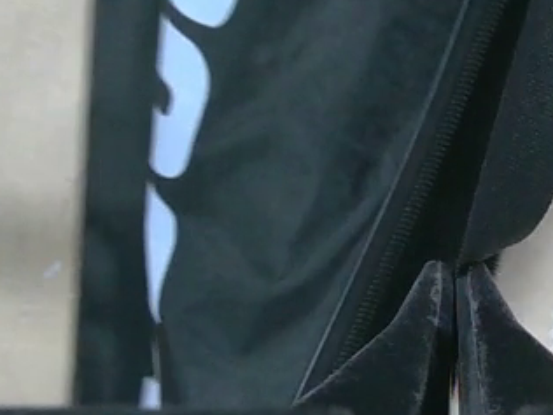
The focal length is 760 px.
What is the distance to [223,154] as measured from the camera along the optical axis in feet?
0.761

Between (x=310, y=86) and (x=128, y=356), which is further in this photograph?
(x=128, y=356)

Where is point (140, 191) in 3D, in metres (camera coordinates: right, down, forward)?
(-0.050, -0.006, 0.314)

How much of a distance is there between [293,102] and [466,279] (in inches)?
3.94

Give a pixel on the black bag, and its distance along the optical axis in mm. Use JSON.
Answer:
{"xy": [286, 32], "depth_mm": 216}

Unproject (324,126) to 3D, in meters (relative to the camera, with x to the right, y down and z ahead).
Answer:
(0.014, -0.022, 0.211)

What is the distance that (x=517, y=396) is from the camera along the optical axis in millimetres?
80

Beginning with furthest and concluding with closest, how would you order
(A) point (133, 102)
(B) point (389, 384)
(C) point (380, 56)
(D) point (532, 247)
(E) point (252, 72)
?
(A) point (133, 102)
(D) point (532, 247)
(E) point (252, 72)
(C) point (380, 56)
(B) point (389, 384)

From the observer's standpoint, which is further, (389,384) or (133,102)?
(133,102)

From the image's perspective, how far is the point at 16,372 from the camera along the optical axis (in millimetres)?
348

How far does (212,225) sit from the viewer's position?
237mm

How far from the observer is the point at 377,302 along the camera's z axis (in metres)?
0.193

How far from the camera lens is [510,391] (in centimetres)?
8.2

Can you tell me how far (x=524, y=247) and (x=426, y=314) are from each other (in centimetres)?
18.7

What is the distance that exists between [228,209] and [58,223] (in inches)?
4.97

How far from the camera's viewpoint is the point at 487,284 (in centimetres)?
12.6

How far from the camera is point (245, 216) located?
0.752 feet

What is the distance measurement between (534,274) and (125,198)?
163 millimetres
